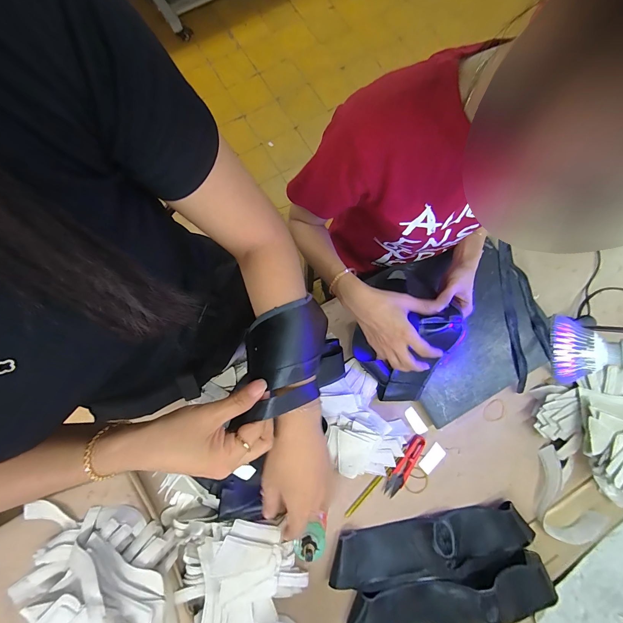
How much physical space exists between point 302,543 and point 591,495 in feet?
1.784

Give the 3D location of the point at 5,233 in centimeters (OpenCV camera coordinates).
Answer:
(-14.7, -3.8, 14.5)

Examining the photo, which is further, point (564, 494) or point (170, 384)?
point (564, 494)

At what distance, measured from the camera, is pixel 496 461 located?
57.3 centimetres

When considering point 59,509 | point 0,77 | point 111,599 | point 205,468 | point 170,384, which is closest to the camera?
point 0,77

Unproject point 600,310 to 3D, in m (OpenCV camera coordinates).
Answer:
(0.611, -0.005, 0.625)

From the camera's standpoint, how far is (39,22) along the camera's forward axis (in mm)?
124

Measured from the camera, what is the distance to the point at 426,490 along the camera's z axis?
55.9cm

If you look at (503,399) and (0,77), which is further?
(503,399)

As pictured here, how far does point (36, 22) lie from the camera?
0.124 meters

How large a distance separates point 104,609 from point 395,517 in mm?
457

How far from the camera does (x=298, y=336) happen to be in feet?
1.025

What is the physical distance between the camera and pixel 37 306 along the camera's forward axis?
180 millimetres

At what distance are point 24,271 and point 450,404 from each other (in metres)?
0.607

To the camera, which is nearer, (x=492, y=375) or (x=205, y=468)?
(x=205, y=468)

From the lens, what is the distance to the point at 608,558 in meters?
0.545

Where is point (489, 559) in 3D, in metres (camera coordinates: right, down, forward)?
(0.307, 0.423, 0.534)

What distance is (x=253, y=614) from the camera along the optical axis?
0.494m

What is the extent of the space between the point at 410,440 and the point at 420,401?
75 mm

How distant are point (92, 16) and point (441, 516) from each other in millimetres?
722

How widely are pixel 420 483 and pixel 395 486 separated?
0.047 meters

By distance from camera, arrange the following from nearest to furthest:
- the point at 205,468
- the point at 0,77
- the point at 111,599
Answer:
the point at 0,77
the point at 205,468
the point at 111,599

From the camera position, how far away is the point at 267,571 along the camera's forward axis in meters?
0.495
